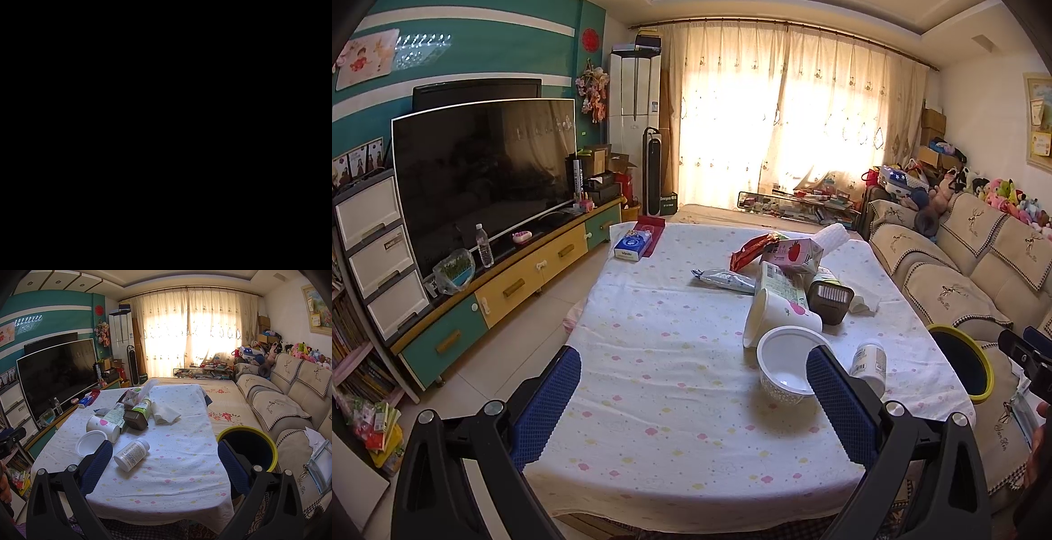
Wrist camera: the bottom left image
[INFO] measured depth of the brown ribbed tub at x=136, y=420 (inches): 13.9
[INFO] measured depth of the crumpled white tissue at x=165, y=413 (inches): 16.8
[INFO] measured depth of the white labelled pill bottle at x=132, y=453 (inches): 10.1
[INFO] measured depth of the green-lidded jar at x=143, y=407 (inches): 16.1
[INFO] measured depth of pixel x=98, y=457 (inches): 3.2
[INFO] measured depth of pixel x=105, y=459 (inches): 3.6
